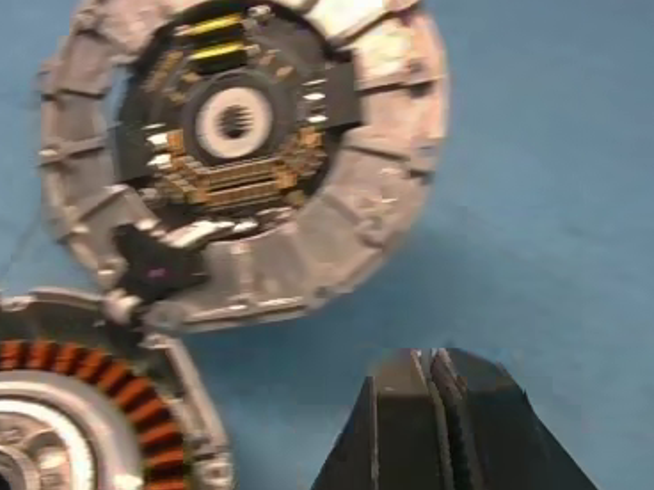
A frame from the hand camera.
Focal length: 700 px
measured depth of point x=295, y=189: 161 millimetres
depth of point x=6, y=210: 234 millimetres
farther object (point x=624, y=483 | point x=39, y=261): Point x=39, y=261
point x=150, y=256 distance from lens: 159 millimetres
